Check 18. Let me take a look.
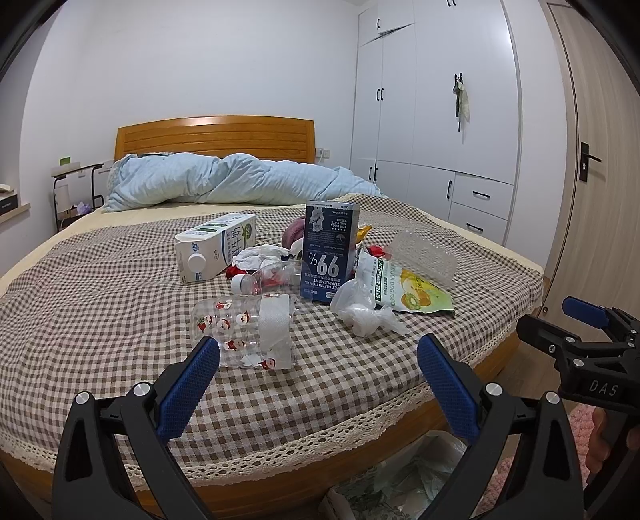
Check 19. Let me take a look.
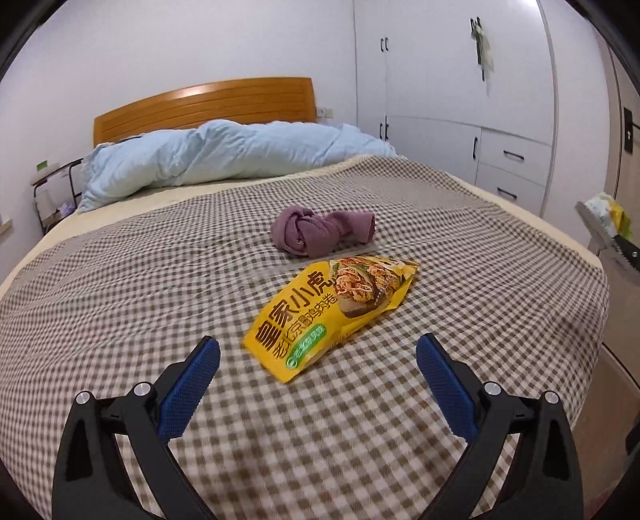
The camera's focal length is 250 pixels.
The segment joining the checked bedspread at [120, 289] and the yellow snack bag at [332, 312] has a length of 293 millimeters.
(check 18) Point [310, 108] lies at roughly 1965 millimeters from the camera.
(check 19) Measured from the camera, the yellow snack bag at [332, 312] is 199 millimeters away.
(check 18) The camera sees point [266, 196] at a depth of 1006 millimeters.
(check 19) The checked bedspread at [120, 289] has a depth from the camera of 262 millimeters.
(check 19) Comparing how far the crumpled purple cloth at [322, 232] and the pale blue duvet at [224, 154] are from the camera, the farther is the pale blue duvet.
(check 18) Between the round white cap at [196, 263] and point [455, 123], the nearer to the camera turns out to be the round white cap at [196, 263].
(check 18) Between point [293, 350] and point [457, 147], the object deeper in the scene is point [457, 147].
